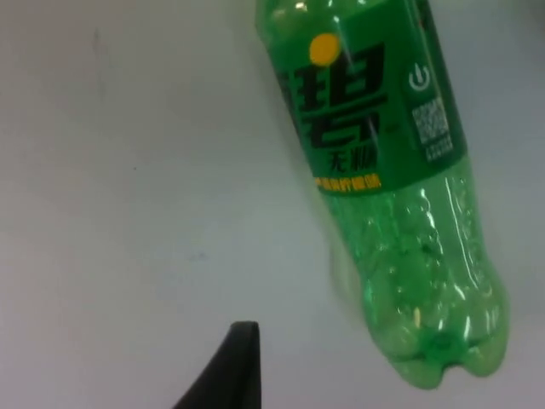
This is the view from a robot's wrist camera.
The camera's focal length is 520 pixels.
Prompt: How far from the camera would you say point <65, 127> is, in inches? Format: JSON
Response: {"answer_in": 8.2}

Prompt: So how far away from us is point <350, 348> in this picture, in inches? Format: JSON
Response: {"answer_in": 10.4}

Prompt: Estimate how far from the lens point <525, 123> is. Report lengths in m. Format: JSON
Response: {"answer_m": 0.262}

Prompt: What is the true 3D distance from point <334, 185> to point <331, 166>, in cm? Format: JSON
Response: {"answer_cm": 0.8}

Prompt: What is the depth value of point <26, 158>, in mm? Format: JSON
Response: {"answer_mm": 207}

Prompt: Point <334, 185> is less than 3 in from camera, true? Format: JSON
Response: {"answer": false}

